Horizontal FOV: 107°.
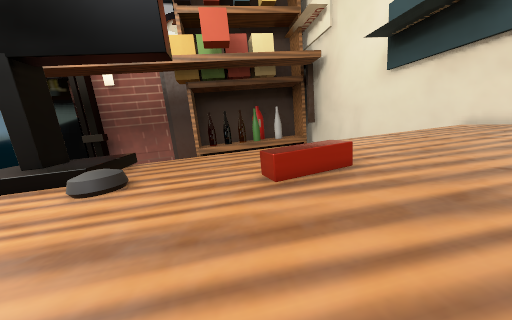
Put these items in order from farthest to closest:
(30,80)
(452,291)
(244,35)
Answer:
(244,35) → (30,80) → (452,291)

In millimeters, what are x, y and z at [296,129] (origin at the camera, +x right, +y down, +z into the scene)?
(423, -319, 2001)

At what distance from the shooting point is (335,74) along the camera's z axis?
1.427m

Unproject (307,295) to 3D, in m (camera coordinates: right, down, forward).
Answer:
(0.025, 0.065, 0.092)

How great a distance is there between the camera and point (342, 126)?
142.6 centimetres

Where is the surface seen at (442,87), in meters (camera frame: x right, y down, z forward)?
(0.750, -0.292, 0.771)

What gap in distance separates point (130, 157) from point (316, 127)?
160.1cm

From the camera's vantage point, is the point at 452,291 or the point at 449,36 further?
the point at 449,36

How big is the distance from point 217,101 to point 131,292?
188.7 centimetres

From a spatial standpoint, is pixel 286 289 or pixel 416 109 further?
pixel 416 109

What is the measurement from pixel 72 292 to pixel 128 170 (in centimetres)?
40.7

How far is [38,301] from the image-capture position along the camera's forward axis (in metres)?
0.104

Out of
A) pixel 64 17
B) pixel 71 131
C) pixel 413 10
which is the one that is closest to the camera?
pixel 64 17

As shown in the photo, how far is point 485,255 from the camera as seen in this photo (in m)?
0.105

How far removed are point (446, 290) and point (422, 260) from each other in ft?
0.064

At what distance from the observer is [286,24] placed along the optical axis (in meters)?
1.806

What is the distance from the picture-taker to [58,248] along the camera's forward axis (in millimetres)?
153

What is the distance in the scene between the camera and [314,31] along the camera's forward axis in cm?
159.3

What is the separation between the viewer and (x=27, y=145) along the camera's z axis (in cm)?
39.8

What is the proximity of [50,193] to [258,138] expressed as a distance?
1581mm

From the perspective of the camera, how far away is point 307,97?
1736mm

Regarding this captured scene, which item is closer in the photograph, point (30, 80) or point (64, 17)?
point (64, 17)

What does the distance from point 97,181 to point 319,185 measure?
1.024ft
